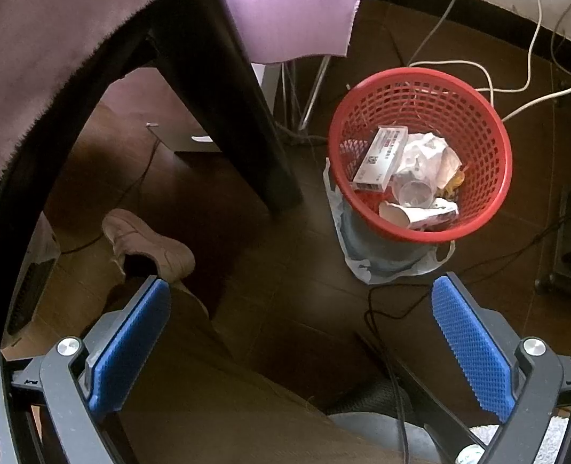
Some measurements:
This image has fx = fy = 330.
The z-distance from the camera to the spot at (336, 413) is 11 in.
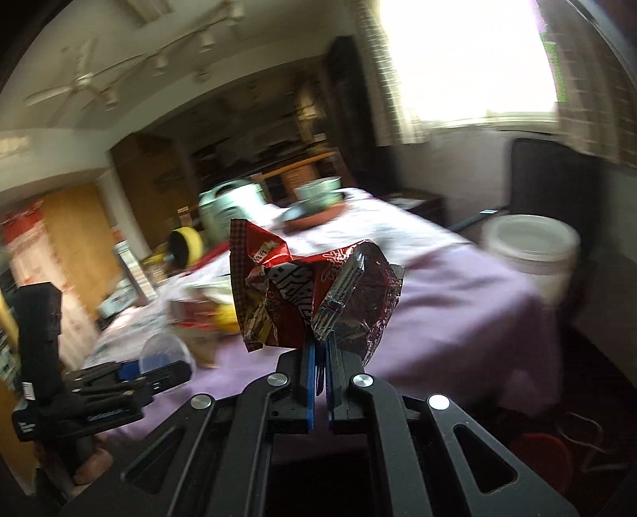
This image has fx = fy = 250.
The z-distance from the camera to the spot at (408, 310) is 11 in.
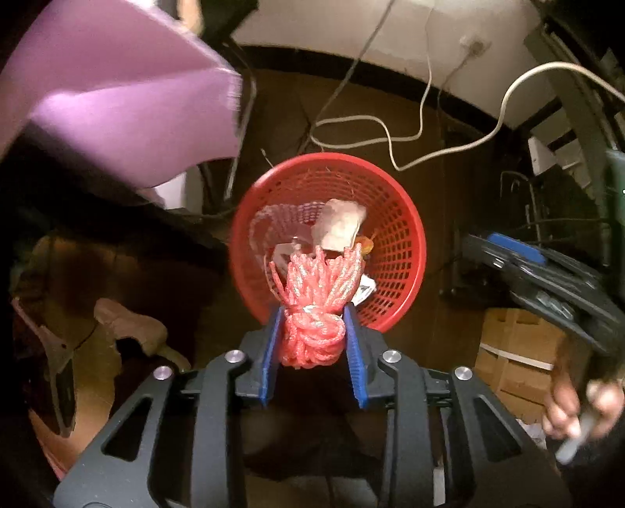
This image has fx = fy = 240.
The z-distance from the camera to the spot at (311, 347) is 4 in.
